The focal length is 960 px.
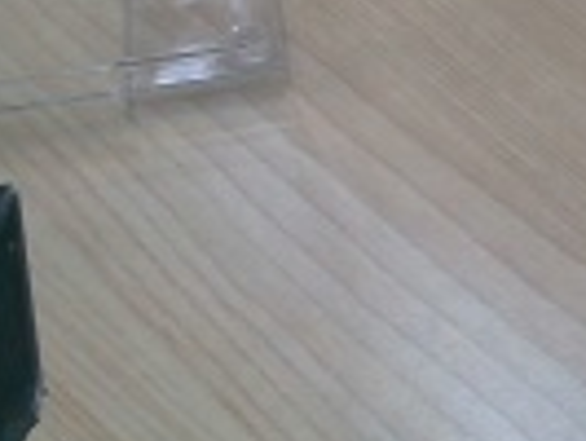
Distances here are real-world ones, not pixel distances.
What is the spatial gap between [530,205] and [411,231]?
2.9cm

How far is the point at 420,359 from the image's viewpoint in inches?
8.04

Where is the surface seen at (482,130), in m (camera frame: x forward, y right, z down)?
(0.231, 0.047, -0.022)

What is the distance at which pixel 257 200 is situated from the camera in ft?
0.755

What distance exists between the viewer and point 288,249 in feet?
0.728

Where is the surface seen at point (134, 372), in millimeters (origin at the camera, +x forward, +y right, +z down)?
(212, -33, 32)

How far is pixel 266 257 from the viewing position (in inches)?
8.74

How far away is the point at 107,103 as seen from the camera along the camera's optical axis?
0.251 m

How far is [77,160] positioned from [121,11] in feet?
0.161

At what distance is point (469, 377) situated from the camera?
20.1cm

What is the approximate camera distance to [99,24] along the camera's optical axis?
26.5 centimetres

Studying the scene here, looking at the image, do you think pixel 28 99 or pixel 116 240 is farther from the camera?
pixel 28 99

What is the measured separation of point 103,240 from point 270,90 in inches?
2.21

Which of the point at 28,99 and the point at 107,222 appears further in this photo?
the point at 28,99

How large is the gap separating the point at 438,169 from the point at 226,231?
2.04 inches

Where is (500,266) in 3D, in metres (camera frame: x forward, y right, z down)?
(0.212, 0.047, 0.010)

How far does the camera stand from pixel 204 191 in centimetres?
23.4

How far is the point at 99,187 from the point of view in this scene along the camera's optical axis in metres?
0.238

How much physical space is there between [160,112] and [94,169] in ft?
0.072
